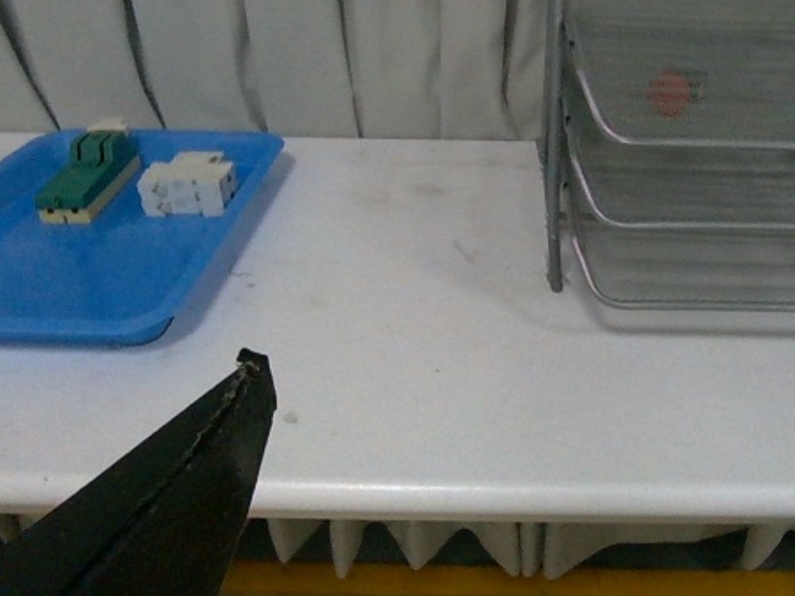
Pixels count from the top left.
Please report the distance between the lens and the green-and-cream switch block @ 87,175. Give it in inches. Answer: 25.1 inches.
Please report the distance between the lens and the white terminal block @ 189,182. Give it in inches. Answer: 24.3 inches.
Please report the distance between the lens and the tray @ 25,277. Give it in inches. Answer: 22.0 inches.
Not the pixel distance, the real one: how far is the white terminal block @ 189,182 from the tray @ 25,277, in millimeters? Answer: 147 millimeters.
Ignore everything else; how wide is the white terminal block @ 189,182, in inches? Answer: 3.3 inches.
